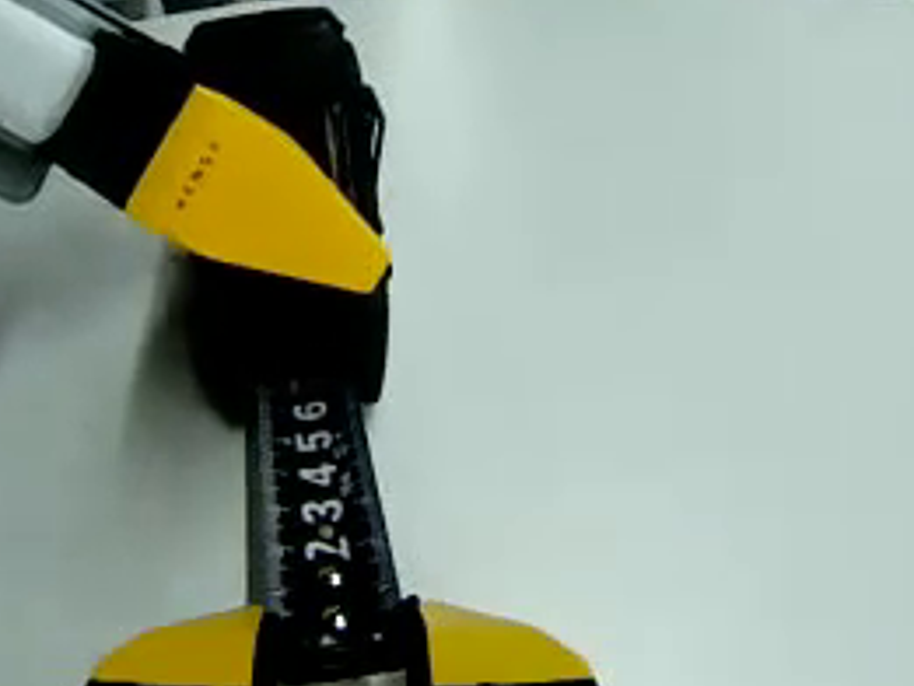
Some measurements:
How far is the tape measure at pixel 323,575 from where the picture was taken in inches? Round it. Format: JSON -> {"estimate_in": 5}
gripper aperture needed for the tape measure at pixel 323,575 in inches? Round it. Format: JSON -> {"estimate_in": 1}
